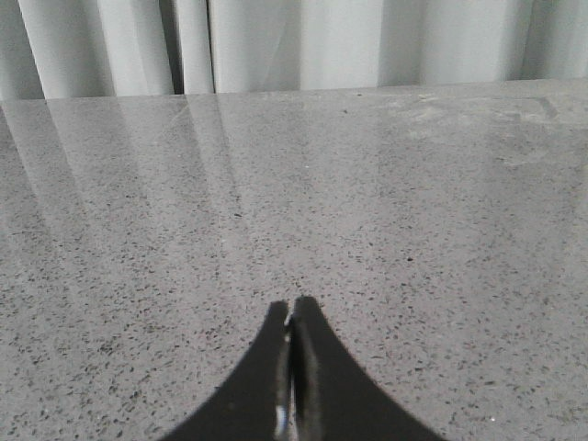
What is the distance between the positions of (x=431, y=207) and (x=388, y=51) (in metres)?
0.36

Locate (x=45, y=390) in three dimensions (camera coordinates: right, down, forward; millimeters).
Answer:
(-106, 78, 197)

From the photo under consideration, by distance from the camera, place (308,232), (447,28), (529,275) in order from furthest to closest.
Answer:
(447,28) → (308,232) → (529,275)

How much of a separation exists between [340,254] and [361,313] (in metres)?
0.05

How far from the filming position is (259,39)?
616mm

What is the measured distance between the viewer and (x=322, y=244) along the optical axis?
0.28 metres

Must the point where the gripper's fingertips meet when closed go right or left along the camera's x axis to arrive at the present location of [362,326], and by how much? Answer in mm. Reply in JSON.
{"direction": "right", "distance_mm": 32}

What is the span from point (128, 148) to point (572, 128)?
0.44 m

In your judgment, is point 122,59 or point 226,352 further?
point 122,59

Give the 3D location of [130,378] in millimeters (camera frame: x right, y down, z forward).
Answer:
(-71, 74, 200)

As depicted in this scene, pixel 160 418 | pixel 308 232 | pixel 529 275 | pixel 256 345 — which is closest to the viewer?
pixel 256 345

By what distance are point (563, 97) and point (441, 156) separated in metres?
0.24

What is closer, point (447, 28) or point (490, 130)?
point (490, 130)

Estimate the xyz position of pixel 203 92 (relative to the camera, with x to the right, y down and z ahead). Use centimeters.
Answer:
(-12.5, -16.7, 64.6)

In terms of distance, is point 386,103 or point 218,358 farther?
point 386,103

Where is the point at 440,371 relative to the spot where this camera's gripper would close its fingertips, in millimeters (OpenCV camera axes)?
(60, 37, 77)

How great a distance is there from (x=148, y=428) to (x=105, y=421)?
1.9 centimetres

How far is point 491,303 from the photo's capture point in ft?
0.75

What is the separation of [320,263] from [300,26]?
433 mm

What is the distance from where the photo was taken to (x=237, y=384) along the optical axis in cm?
7.6

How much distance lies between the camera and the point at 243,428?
6.3cm

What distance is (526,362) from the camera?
195 millimetres

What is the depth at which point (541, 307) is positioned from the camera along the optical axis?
224 mm

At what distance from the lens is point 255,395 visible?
72 mm

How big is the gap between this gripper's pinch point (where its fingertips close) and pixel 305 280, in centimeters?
13.7

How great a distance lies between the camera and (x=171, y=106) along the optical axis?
1.946 feet

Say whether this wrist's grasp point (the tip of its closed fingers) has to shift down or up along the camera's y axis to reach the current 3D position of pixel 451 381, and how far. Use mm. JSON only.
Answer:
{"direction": "down", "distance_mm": 39}
